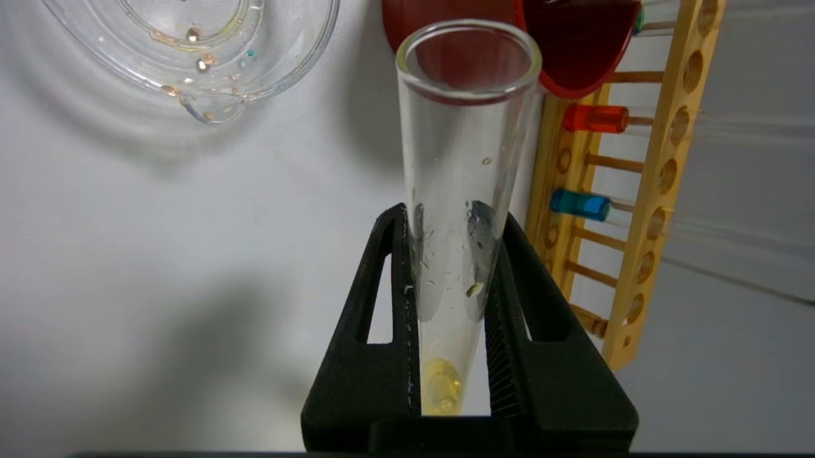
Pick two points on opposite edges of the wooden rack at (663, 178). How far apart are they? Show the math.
True size: about 9.2 cm
Edges: (536, 151), (678, 187)
Size in pixels = sqrt((678 - 536)^2 + (187 - 151)^2) = 146 px
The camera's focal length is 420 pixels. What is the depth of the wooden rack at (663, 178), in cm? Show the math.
Depth = focal length * true size / size in pixels = 420 * 9.2 / 146 = 26.5 cm
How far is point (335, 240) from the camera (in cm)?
22.3
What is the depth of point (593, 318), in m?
0.298
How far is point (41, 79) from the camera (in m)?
0.136
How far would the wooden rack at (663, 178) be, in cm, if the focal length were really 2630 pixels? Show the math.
Depth = focal length * true size / size in pixels = 2630 * 9.2 / 146 = 165.7 cm
